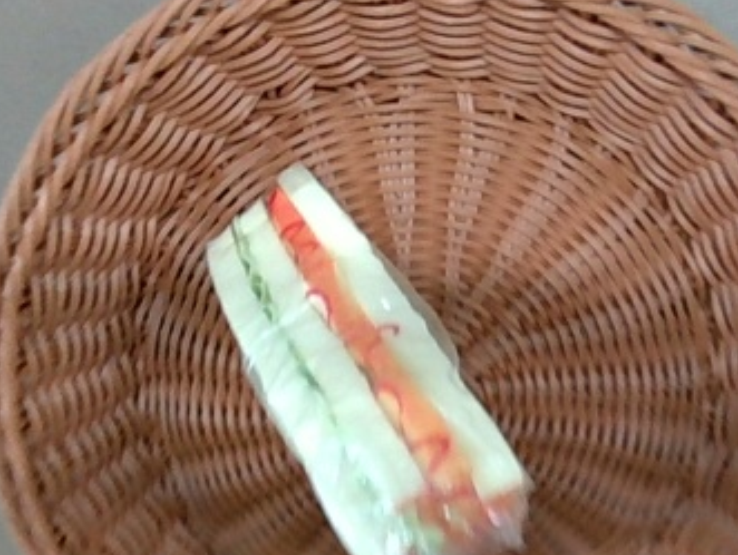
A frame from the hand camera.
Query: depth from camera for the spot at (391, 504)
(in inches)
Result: about 8.2 in
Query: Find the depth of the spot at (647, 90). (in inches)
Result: about 10.9 in
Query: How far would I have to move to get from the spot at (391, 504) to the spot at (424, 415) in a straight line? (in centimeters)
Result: about 2.6 cm
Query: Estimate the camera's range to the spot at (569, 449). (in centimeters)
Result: about 31.9 cm
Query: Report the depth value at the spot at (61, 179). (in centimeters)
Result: about 28.1 cm
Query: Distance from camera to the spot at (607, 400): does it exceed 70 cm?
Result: no
